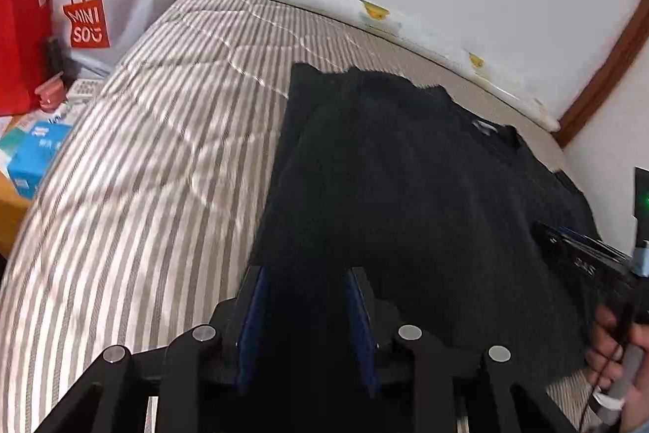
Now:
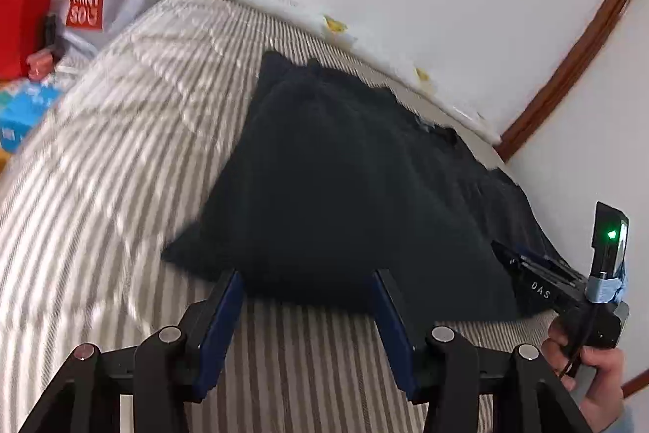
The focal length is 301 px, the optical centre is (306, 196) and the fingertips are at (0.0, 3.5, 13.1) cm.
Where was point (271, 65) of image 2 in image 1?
[303, 81]
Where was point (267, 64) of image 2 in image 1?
[297, 82]
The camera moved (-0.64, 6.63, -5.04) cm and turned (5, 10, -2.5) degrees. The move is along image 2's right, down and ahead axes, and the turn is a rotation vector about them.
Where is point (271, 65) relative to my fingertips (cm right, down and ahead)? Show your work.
Same point in image 1: (303, 81)
Lens distortion: too large to triangulate
Estimated depth ~ 30.1 cm
Right of the camera ~ -3.8 cm
Down from the camera ~ -14.1 cm
From the fingertips = (right, down, depth) - fingertips = (-3.8, -14.1, 30.1) - (0.0, 3.5, 13.1) = (-3.8, -17.6, 17.0) cm
Would closing now pinch that exact spot? no
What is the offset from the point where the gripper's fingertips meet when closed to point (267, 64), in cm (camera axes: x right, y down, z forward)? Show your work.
Same point in image 1: (297, 82)
Lens distortion: too large to triangulate
Estimated depth ~ 30.3 cm
Right of the camera ~ -4.3 cm
Down from the camera ~ -14.2 cm
From the fingertips = (right, down, depth) - fingertips = (-4.3, -14.2, 30.3) - (0.0, 3.5, 13.1) = (-4.3, -17.7, 17.2) cm
Would closing now pinch that exact spot? no
